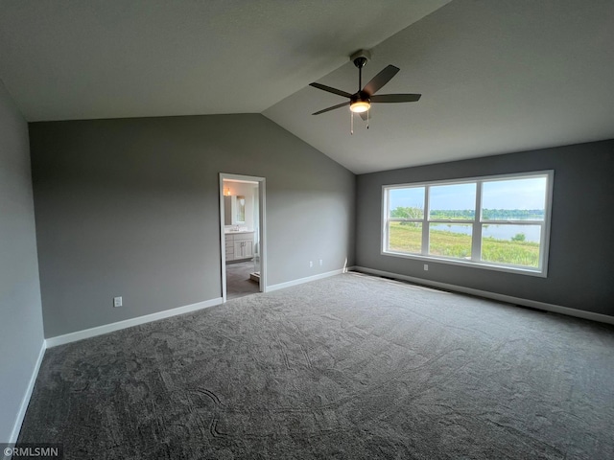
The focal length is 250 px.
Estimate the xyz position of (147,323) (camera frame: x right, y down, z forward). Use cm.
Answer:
(-210, 123, 323)

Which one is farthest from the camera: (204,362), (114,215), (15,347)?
(114,215)

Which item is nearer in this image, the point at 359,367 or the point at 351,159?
the point at 359,367

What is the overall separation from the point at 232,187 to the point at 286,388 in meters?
6.04

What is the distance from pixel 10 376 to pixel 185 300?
201 cm

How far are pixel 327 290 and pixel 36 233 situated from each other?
394 cm

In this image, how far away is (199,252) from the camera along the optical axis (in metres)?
3.70

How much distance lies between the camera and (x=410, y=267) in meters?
5.31

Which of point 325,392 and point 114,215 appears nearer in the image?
point 325,392

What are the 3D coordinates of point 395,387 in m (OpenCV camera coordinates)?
(0.74, 1.32, 2.06)

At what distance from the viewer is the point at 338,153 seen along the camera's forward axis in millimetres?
5215

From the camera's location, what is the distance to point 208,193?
3744 mm

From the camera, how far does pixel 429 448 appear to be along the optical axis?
1.52 m

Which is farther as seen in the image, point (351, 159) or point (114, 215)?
point (351, 159)

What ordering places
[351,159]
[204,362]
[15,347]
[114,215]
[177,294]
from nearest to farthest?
[15,347] < [204,362] < [114,215] < [177,294] < [351,159]

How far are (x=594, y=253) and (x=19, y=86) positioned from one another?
6.40 m

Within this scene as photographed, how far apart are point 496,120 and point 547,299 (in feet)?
9.20

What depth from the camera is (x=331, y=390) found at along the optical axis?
2.02m

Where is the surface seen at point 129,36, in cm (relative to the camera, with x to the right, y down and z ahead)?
(-107, -117, 148)

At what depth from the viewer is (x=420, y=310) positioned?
3.67m

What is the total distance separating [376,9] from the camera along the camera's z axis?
177 centimetres

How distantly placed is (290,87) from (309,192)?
7.80 feet

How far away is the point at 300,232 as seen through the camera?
5.01 metres
